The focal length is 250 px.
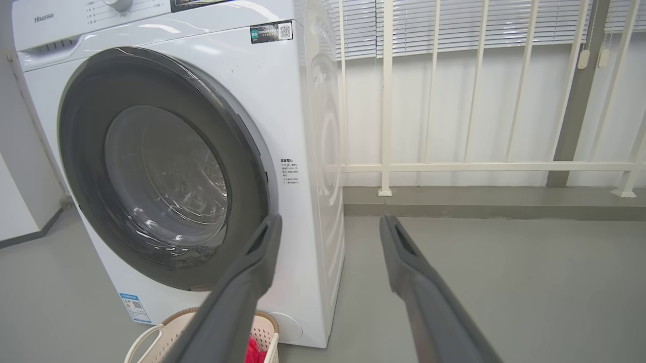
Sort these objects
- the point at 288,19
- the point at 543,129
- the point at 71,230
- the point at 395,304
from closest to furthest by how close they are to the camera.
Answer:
the point at 288,19 → the point at 395,304 → the point at 543,129 → the point at 71,230

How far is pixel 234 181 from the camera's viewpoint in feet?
1.429

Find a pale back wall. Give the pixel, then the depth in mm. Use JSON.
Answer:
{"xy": [448, 115], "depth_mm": 1195}

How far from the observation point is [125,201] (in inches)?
22.11

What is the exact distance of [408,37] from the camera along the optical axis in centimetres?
110.0

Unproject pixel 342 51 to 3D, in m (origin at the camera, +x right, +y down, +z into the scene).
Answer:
(0.115, -0.619, 1.164)

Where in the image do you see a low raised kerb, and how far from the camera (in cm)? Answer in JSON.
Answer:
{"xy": [504, 201], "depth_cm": 119.2}

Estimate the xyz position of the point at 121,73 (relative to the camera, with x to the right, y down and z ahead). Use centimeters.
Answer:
(-32.8, -17.9, 40.1)

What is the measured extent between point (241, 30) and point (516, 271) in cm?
104.7

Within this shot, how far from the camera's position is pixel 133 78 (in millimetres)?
403

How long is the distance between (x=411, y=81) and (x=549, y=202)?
0.872 metres

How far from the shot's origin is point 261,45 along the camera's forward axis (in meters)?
0.384

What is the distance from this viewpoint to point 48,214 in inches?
55.47

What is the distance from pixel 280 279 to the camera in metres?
0.529

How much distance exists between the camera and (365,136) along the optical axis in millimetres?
1292

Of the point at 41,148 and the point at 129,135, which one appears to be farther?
the point at 41,148

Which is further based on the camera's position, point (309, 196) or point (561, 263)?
point (561, 263)

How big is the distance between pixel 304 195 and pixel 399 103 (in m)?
0.967

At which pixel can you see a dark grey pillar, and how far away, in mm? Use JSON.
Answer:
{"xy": [575, 101], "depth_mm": 980}

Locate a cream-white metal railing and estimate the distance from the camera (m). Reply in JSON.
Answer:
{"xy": [386, 101], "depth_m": 1.147}

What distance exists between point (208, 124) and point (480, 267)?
95.8cm

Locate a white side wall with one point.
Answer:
(15, 201)
